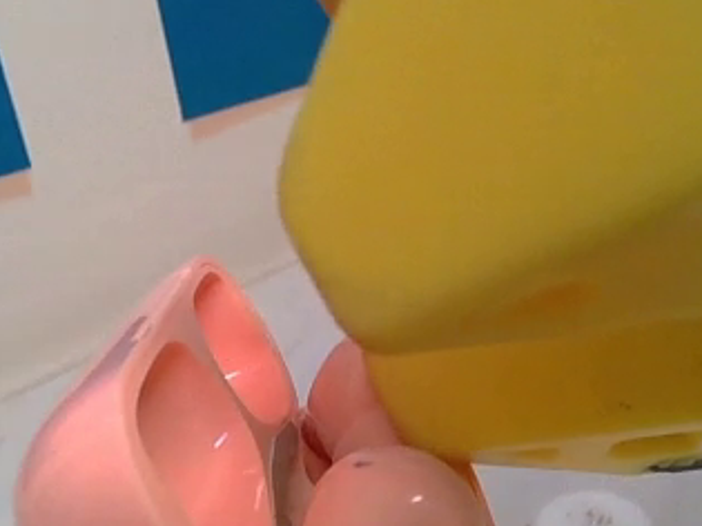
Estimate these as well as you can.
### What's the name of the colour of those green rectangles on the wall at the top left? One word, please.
Blue

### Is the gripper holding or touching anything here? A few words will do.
Possibly a large yellow object

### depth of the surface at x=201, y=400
3.0 inches

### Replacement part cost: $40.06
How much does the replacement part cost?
The replacement part costs $40.06.

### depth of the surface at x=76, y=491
2.1 inches

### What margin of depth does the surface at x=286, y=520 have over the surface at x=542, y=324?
0.8 inches

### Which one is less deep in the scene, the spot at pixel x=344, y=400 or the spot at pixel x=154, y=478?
the spot at pixel x=154, y=478

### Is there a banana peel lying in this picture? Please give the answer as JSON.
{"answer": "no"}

